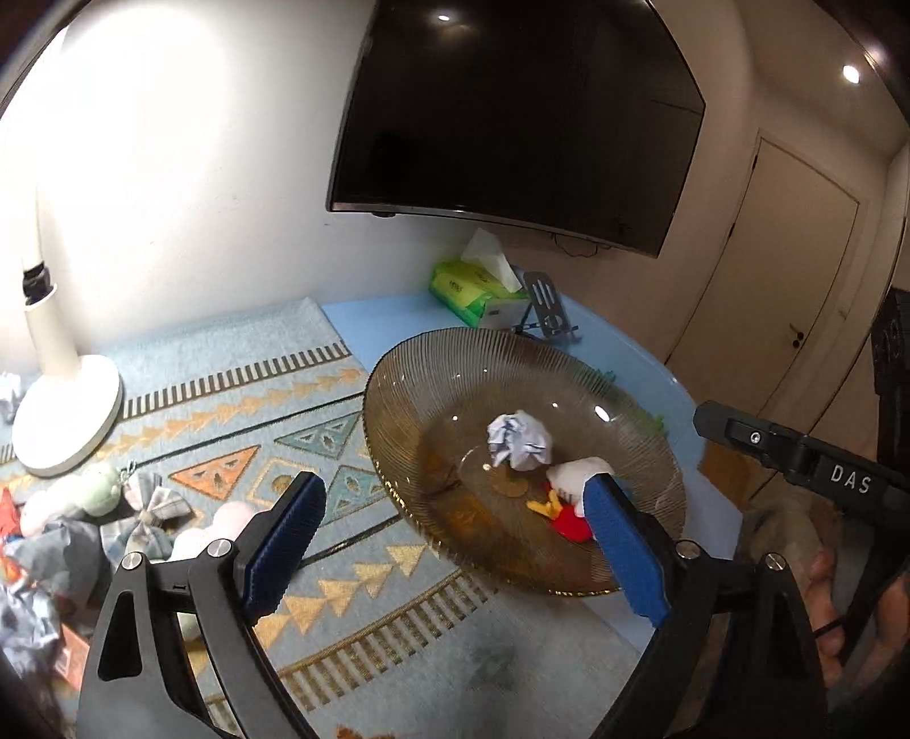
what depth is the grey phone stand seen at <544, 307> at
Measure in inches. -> 16.7in.
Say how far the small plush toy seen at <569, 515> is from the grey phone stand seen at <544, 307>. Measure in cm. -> approx 26.9cm
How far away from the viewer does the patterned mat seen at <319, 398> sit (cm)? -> 30.3cm or so.
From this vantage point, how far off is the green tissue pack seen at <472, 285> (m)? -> Around 0.475m.
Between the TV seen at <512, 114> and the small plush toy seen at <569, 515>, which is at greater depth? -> The TV is the more distant one.
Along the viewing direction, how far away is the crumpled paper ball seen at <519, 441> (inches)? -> Maybe 10.4in.
